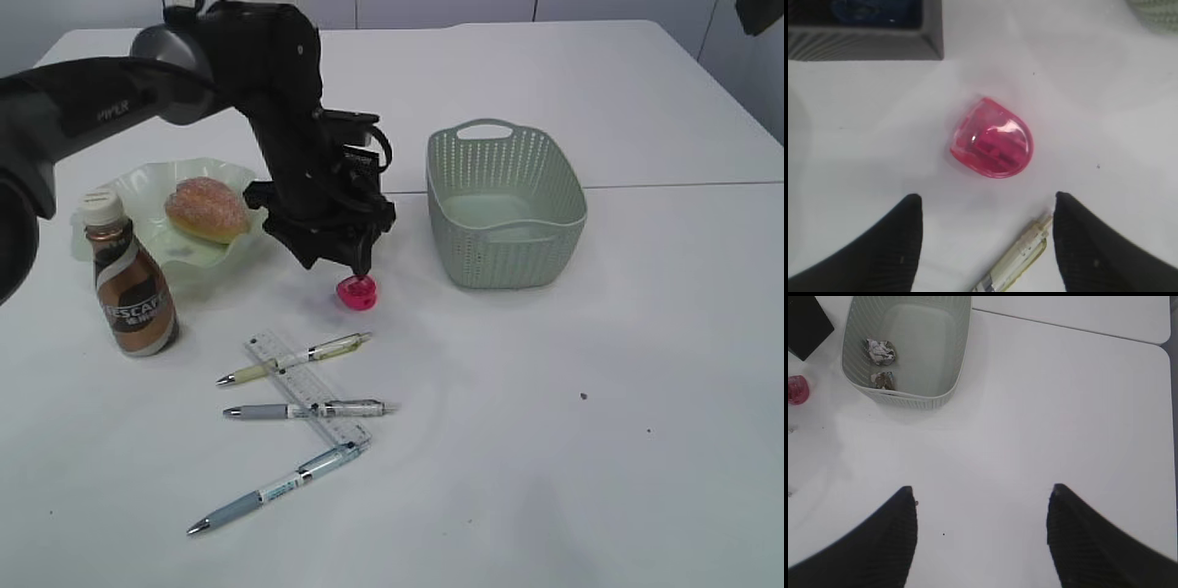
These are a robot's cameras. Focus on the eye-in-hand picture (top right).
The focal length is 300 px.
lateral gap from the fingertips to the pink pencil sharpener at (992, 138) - 2 mm right.
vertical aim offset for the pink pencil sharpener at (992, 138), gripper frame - 17 mm up.
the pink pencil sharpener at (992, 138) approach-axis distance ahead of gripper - 41 mm.
